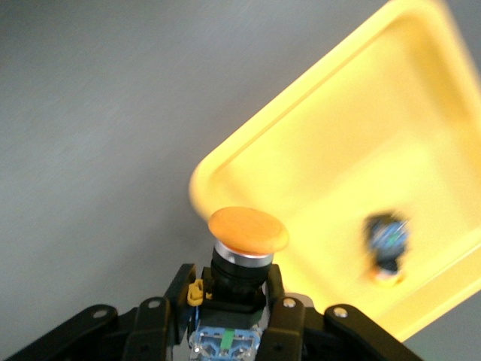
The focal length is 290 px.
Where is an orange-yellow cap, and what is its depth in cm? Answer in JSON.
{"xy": [249, 231], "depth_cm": 13.1}
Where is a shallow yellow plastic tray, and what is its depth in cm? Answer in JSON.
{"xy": [374, 131], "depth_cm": 28.9}
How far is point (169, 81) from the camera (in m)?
0.26
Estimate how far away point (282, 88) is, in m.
0.27
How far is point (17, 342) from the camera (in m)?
0.33
